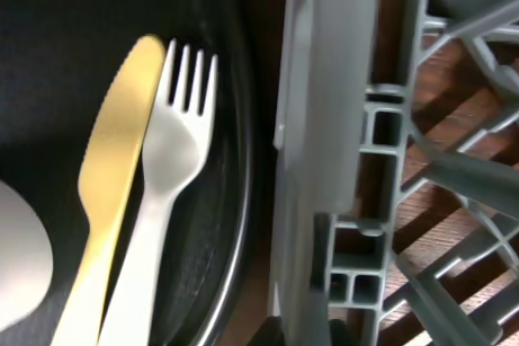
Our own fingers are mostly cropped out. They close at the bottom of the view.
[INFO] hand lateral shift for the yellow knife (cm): 7 to the left
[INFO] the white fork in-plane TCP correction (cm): 5 to the left, then 3 up
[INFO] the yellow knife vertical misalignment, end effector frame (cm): 4 up
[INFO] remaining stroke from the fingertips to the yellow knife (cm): 7
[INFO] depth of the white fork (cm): 15
